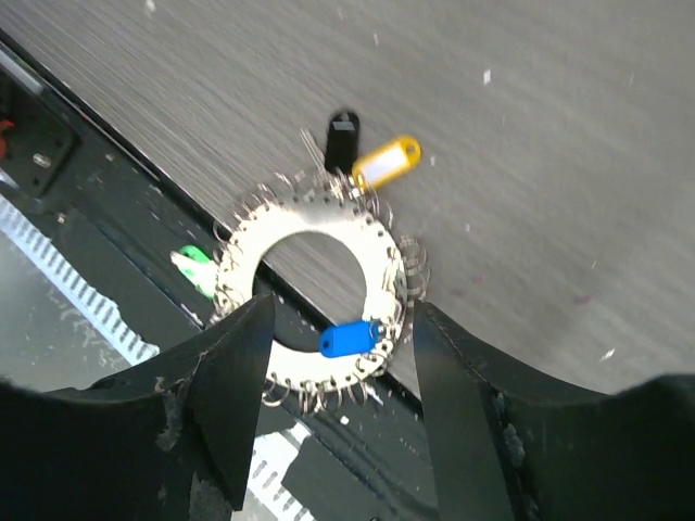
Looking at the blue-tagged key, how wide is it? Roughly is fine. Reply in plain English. 21 millimeters or so.
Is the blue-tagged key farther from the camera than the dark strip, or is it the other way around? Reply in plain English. the dark strip
